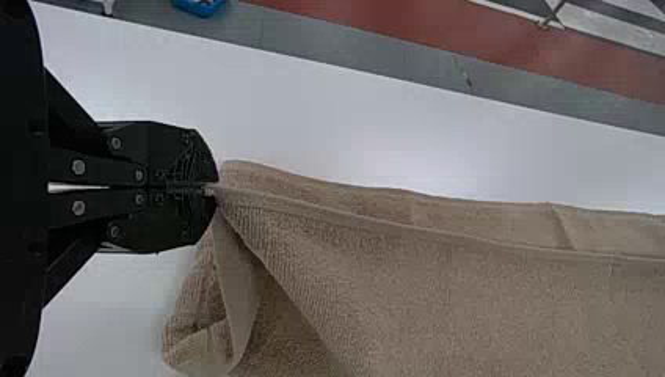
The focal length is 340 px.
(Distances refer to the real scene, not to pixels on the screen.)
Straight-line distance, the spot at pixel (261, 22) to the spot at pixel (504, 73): 1.58 meters.
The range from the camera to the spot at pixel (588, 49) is 2.93 meters.
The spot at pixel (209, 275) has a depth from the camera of 0.26 meters.
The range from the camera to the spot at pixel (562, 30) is 3.00 meters.
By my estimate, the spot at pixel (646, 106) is 2.60 meters from the camera.
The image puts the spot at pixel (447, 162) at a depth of 0.40 meters.
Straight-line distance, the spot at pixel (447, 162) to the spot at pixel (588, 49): 3.49 meters.
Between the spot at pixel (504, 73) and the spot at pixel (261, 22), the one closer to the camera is the spot at pixel (261, 22).
